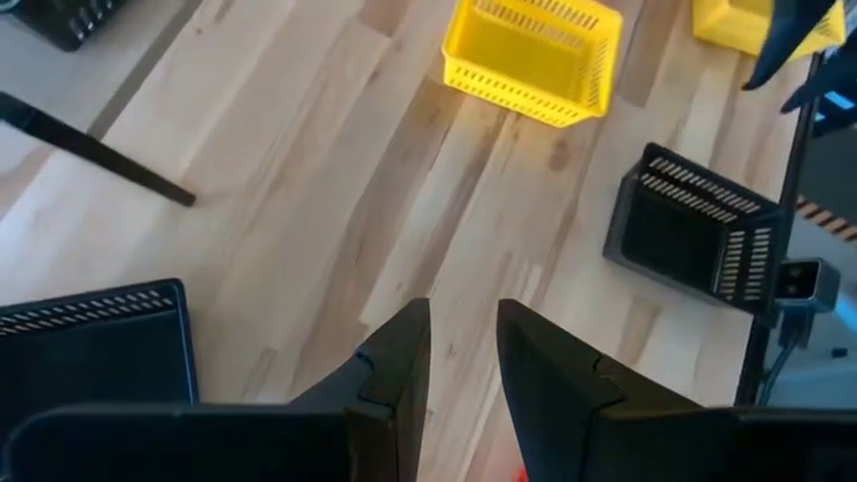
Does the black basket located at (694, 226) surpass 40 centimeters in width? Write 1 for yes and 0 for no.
0
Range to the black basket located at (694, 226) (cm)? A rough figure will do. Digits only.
44
